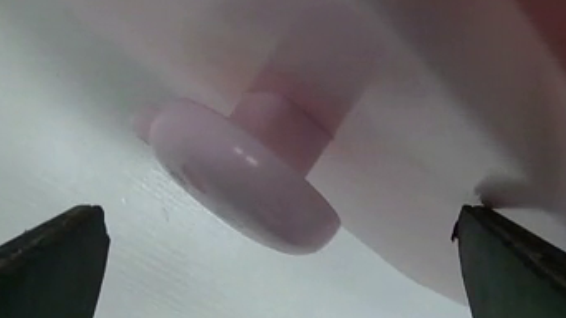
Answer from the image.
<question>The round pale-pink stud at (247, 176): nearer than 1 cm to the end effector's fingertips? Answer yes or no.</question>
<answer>No.</answer>
